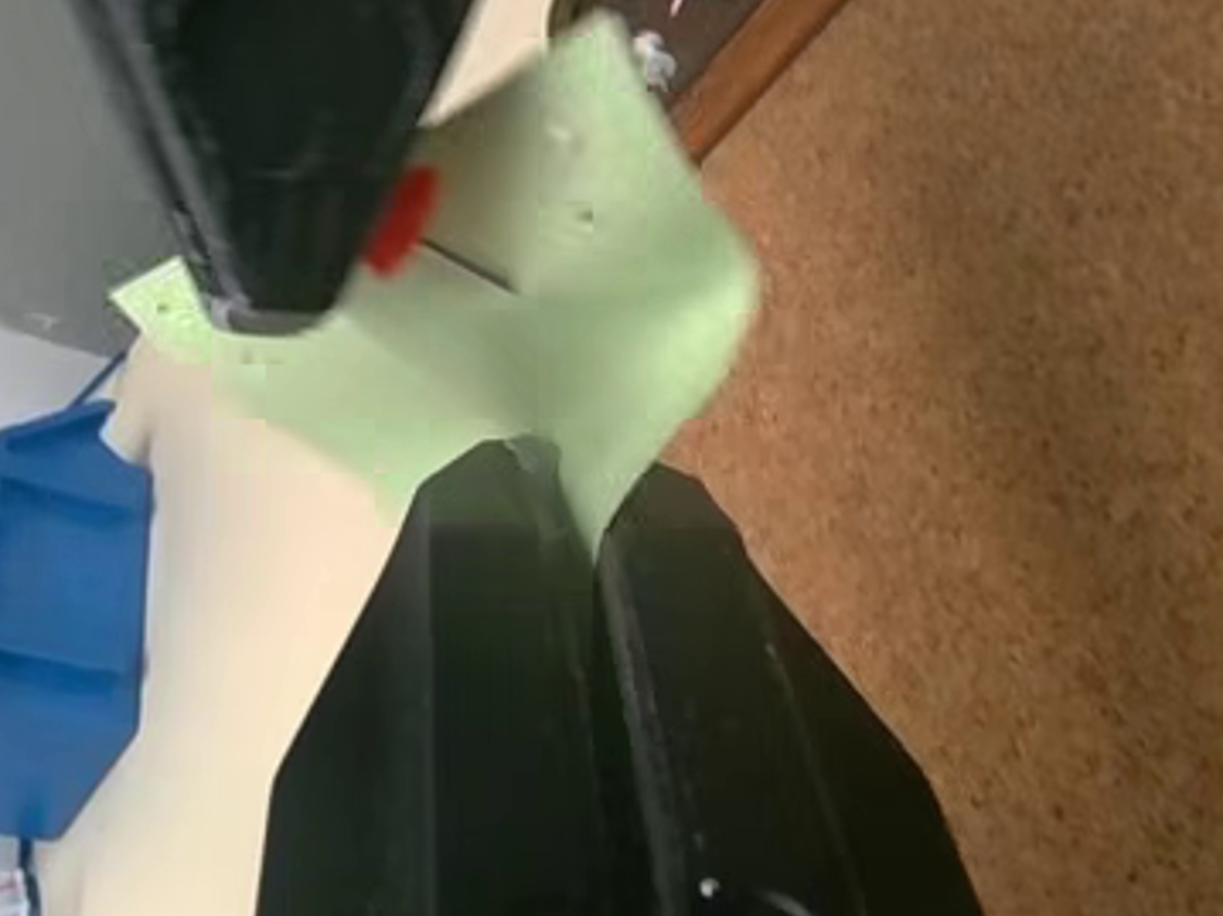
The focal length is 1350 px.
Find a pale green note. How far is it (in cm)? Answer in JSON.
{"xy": [577, 195], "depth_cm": 8.7}
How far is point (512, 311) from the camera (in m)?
0.091
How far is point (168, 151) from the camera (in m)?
0.070
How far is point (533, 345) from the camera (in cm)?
9.1
